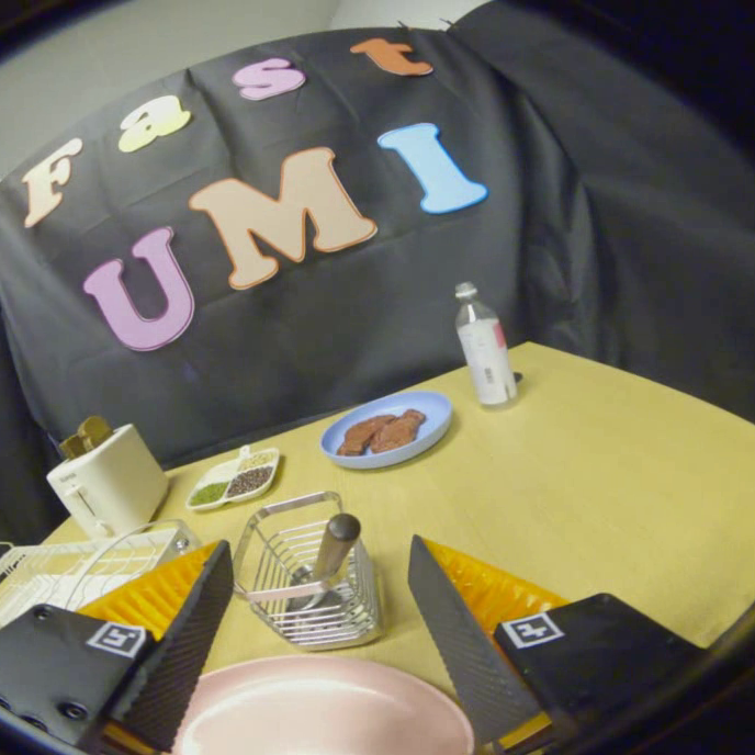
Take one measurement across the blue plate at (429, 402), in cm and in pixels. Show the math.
True size ≈ 19.9 cm
Edges: (324, 452), (451, 410)
Size in the image = sqrt((451 - 324)^2 + (452 - 410)^2) = 134 px
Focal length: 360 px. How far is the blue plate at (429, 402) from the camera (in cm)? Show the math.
Depth = focal length * true size / size in the image = 360 * 19.9 / 134 = 53.5 cm
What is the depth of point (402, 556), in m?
0.279
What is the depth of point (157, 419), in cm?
88.6
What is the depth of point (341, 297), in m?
0.768
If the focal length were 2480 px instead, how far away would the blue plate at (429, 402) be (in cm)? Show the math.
Depth = focal length * true size / size in the image = 2480 * 19.9 / 134 = 368.3 cm
